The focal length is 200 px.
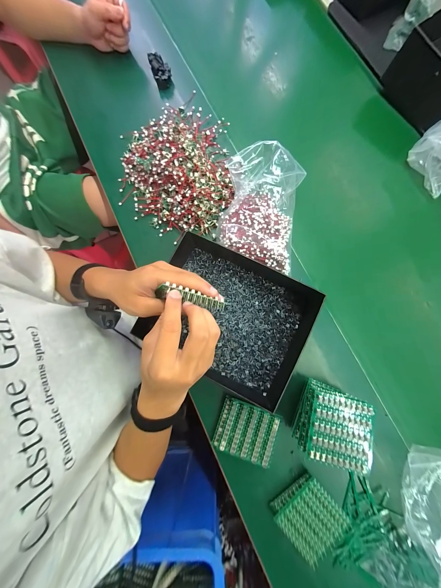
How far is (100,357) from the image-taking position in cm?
31.6

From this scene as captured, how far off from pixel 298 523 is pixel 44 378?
0.415m

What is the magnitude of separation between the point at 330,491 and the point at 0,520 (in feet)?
1.338

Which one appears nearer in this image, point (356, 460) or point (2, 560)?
point (2, 560)

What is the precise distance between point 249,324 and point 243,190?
0.245 metres

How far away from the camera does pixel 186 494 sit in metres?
0.513

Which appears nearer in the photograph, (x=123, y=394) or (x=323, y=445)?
(x=323, y=445)

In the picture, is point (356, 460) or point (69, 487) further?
point (356, 460)

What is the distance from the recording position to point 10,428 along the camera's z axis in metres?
0.179

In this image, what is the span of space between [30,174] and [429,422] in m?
1.142

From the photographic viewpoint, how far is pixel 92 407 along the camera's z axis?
0.848ft

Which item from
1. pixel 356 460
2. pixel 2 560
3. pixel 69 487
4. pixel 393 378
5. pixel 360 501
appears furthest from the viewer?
pixel 393 378

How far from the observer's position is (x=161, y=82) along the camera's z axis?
464mm

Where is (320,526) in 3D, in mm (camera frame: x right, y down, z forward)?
(153, 354, 308)

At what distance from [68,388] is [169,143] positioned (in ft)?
1.344

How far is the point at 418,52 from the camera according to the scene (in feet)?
1.299

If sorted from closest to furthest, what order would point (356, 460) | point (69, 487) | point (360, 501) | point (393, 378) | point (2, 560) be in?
point (2, 560), point (69, 487), point (356, 460), point (360, 501), point (393, 378)

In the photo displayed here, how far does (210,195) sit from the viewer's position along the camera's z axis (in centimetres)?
38.4

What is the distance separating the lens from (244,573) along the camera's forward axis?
614 millimetres

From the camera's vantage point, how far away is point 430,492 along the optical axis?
296 mm

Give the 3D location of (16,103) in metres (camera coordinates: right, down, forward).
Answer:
(-0.583, -0.543, 0.579)

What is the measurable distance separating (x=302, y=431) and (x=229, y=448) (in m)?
0.121

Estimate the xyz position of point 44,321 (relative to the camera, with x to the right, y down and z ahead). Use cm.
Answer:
(-21.3, 3.3, 24.4)
